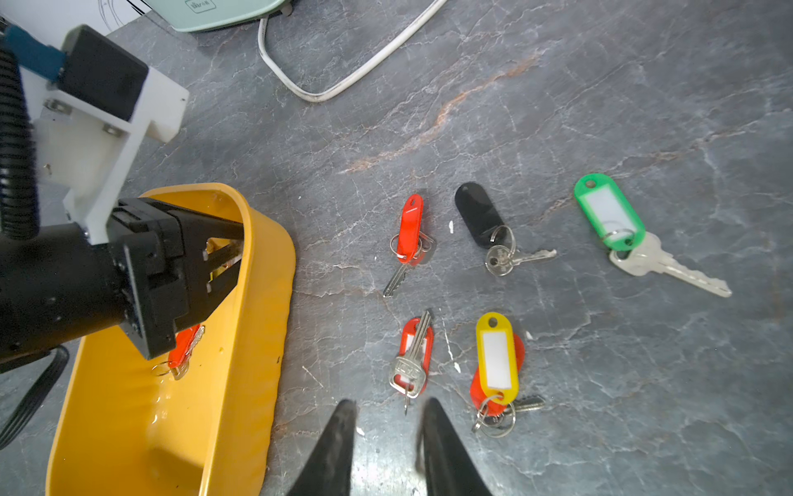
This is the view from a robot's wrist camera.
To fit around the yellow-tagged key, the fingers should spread 0.021 m.
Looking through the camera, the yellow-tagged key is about 0.175 m away.
